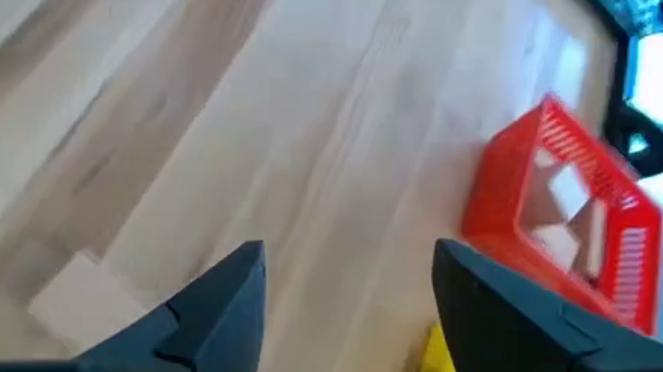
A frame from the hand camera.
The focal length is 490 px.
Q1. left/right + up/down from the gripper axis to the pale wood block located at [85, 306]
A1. left 11 cm; down 7 cm

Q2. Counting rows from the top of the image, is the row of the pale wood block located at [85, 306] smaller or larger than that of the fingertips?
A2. larger

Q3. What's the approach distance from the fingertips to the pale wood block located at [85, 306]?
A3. 8 cm

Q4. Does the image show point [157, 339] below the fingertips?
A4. yes

